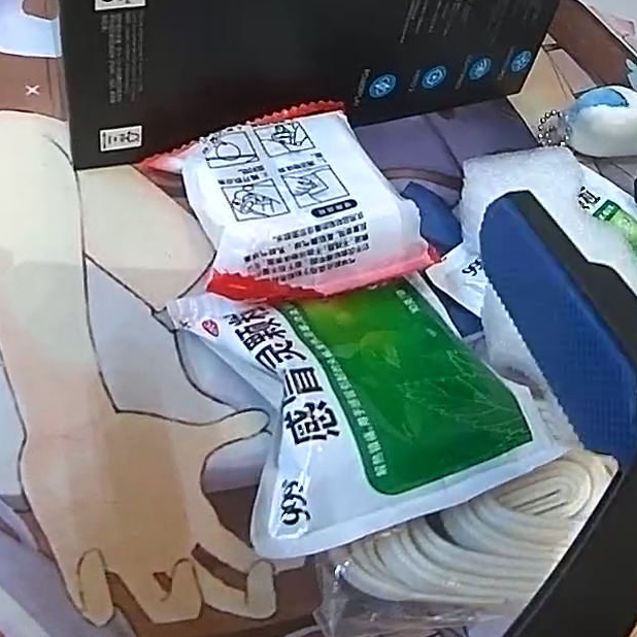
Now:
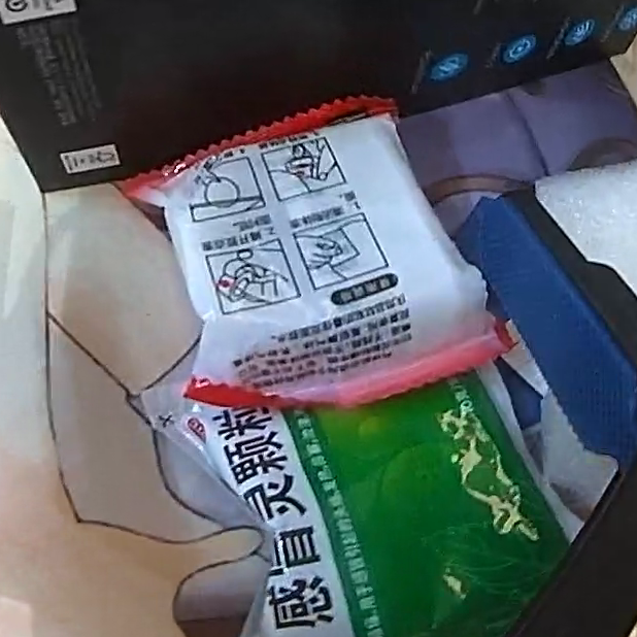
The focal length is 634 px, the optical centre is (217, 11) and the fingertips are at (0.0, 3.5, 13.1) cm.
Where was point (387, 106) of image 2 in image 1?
[338, 107]
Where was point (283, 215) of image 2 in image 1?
[272, 165]
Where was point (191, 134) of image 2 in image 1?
[194, 126]
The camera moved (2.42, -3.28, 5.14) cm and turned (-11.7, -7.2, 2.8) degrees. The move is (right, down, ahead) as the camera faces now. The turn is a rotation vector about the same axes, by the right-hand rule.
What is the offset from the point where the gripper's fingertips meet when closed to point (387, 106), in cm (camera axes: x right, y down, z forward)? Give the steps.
Match in image 1: (338, 107)
Lens distortion: small
Corrected for the turn = (338, 107) rotated by (11.7, 7.2, -2.8) degrees = (423, -30)
Parallax in y = -30 - 106 = -136 px
Pixels from centre = -30 - 11 = -41 px
Depth = (focal length * move down - pixels from centre * move ahead) / parallax = (634 * (-3.28) - (-41) * 5.14) / (-136) = (-2079.52 - (-210.74)) / (-136) = -1868.78 / (-136) = 13.7 cm
Right of the camera = (x - centre x) * depth / focal length = (387 - 217) * 13.7 / 634 = 3.7 cm
Down from the camera = (y - centre y) * depth / focal length = (106 - 11) * 13.7 / 634 = 2.1 cm
Offset = (right, down, depth) - fingertips = (3.7, 2.1, 13.7) - (0.0, 3.5, 13.1) = (3.7, -1.4, 0.6) cm
Between the fingers? maybe
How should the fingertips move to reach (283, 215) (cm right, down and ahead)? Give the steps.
Match in image 1: (272, 165)
Lens distortion: small
Corrected for the turn = (272, 165) rotated by (11.7, 7.2, -2.8) degrees = (355, 29)
Parallax in y = 29 - 215 = -186 px
Pixels from centre = 29 - 11 = 18 px
Depth = (focal length * move down - pixels from centre * move ahead) / parallax = (634 * (-3.28) - 18 * 5.14) / (-186) = (-2079.52 - 92.52) / (-186) = -2172.04 / (-186) = 11.7 cm
Right of the camera: about 1.3 cm
Down from the camera: about 3.9 cm
Offset = (right, down, depth) - fingertips = (1.3, 3.9, 11.7) - (0.0, 3.5, 13.1) = (1.3, 0.4, -1.4) cm
Between the fingers? yes
